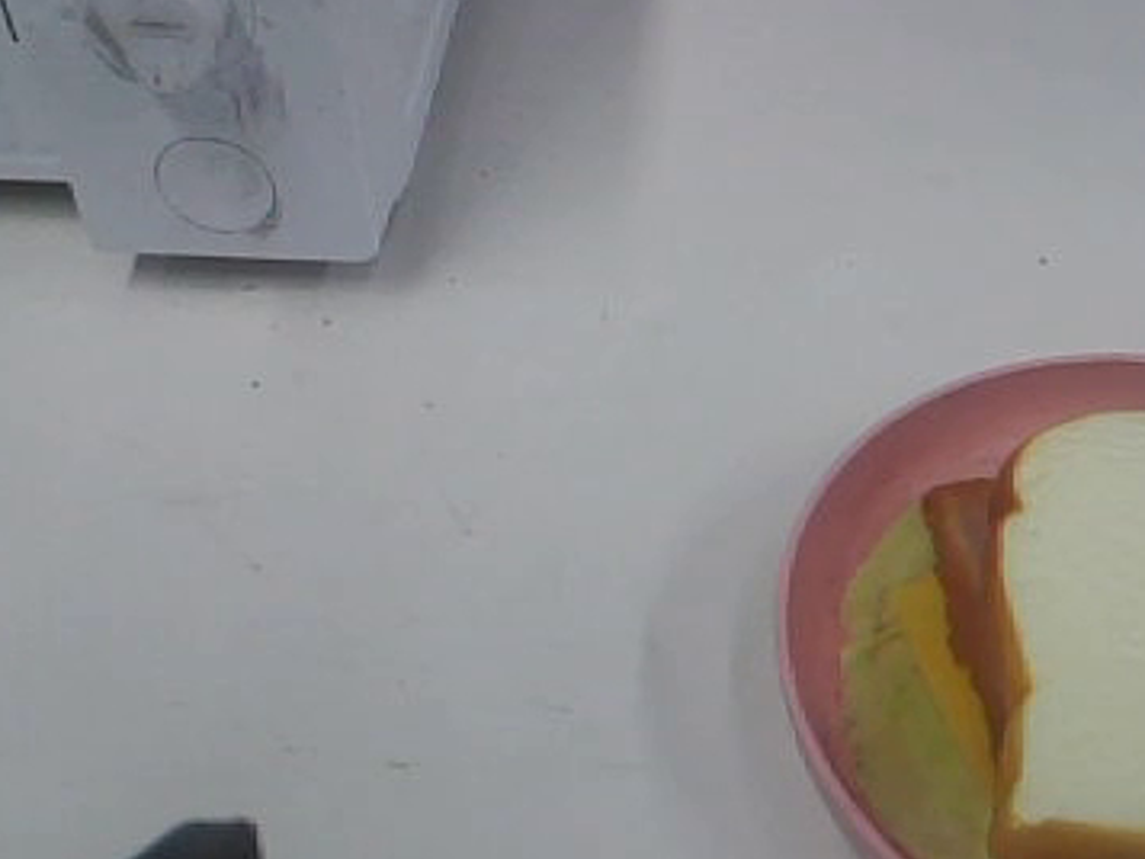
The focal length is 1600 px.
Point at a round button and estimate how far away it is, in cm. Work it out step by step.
Position in the image: (219, 190)
Endpoints: (158, 185), (274, 185)
Span in pixels = 274 − 158 = 116 px
True span ≈ 3.7 cm
Distance from the camera = focal length × true span / span in pixels = 1600 × 3.7 / 116 = 51.0 cm
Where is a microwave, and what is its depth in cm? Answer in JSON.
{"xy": [174, 14], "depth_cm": 44.7}
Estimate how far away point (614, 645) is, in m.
0.44
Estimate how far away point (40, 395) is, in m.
0.51
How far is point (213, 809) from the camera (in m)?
0.41
